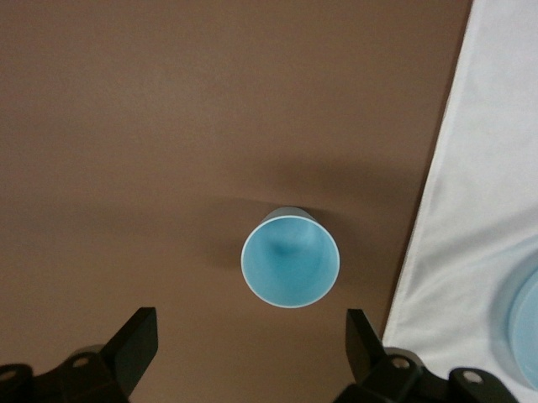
Q1. Measuring sideways from the blue plate seen at (x=524, y=312), which edge of the frame, left or right, could a ruler reach in the shortest distance?
A1. right

Q2. Moving sideways at a steady speed, the blue plate seen at (x=524, y=312) would exit the picture slowest by heading which way, right or left?
A2. left

